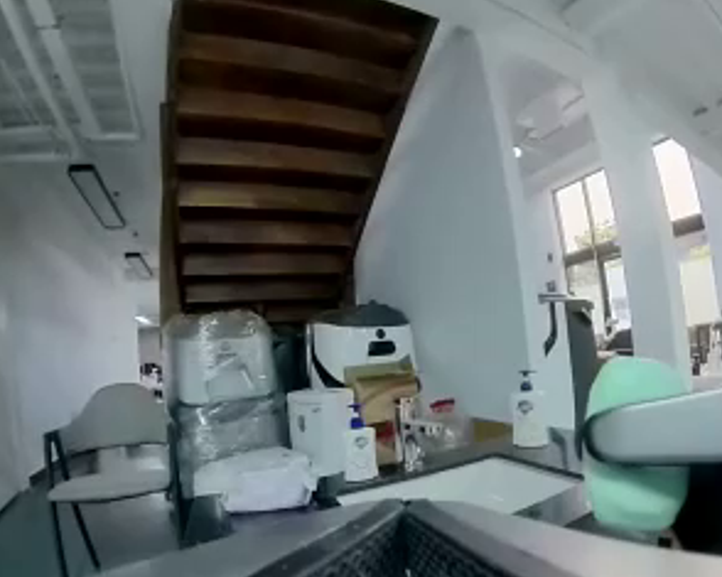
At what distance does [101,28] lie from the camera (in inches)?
62.65

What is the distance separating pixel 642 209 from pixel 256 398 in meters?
2.211

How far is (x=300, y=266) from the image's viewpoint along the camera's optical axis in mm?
2777

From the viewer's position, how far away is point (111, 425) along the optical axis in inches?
53.36

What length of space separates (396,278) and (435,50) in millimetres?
1385

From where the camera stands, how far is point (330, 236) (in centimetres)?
263.9

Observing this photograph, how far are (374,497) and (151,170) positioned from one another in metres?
3.361

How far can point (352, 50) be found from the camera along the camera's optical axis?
1818 mm

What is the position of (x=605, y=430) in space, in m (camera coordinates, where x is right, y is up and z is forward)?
(0.114, -0.066, 0.144)

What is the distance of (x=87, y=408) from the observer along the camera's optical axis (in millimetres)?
1354

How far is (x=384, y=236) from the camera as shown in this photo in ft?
8.189

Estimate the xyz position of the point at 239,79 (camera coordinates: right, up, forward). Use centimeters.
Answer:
(-63.0, 107.5, 176.6)

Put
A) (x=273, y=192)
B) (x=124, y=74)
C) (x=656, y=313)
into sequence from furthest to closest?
(x=273, y=192) → (x=124, y=74) → (x=656, y=313)

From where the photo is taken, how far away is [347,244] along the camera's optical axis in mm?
2681

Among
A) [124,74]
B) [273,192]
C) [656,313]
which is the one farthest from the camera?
[273,192]

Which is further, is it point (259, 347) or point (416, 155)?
point (416, 155)

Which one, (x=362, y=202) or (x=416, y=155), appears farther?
(x=362, y=202)

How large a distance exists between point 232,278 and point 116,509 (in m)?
1.758

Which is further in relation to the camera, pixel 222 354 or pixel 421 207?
pixel 421 207

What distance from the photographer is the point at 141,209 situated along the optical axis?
378.3cm

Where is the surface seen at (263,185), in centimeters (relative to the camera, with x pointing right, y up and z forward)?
(-60.8, 64.9, 228.4)

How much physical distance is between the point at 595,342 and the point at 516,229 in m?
0.968

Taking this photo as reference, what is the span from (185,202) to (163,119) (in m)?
0.581
